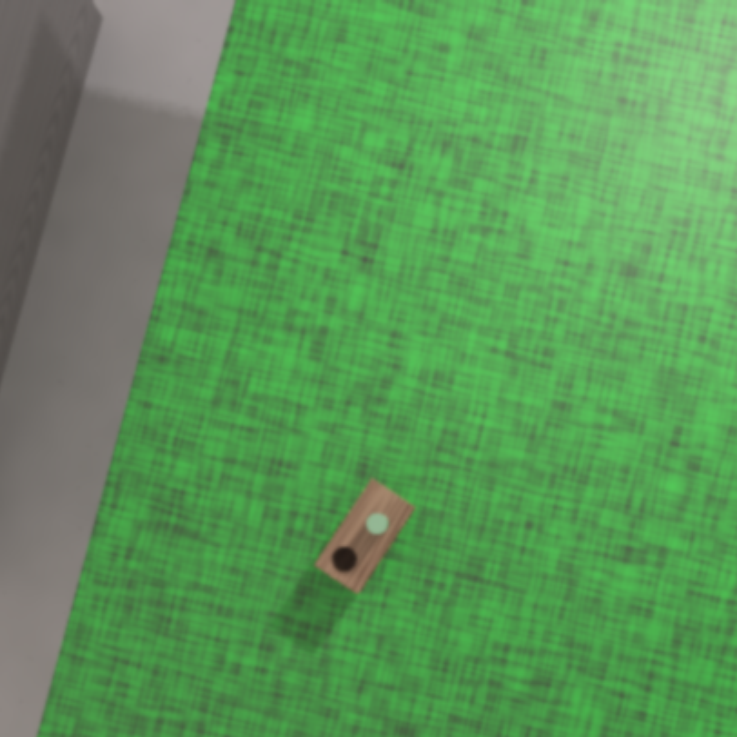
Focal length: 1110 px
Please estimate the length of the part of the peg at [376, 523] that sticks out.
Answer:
Roughly 26 mm.
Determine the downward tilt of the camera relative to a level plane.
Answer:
Roughly 81°.
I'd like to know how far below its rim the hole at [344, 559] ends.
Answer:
Roughly 29 mm.
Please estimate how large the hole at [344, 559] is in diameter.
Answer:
Roughly 16 mm.
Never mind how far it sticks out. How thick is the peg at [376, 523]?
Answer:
Roughly 12 mm.
